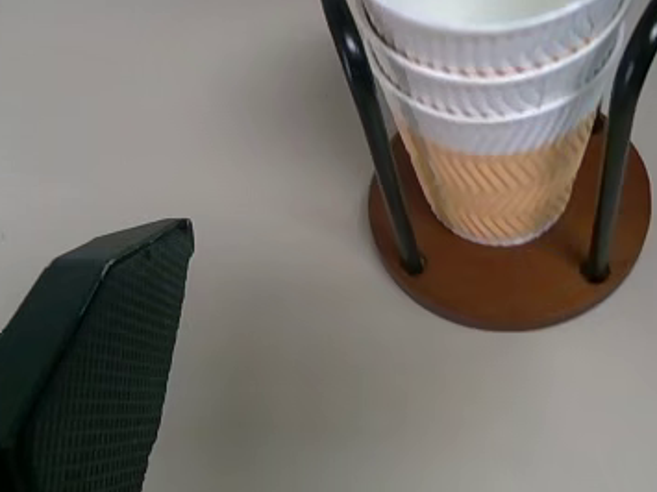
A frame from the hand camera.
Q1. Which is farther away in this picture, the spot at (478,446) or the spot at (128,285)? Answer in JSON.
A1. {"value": "spot at (478,446)"}

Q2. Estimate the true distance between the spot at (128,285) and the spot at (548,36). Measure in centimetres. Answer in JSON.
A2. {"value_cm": 11.9}

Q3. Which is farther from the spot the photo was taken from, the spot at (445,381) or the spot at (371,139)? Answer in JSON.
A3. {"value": "spot at (445,381)"}

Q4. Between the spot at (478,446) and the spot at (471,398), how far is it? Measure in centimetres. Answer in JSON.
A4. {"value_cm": 1.6}

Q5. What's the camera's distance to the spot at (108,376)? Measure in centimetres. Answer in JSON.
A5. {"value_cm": 7.5}

